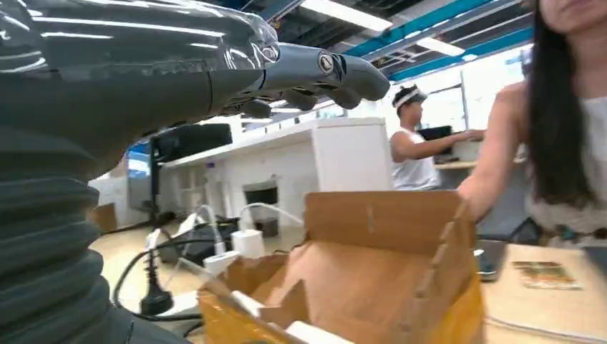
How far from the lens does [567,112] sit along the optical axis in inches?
24.04

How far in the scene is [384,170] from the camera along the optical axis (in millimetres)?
666

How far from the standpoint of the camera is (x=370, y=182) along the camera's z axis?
0.641m
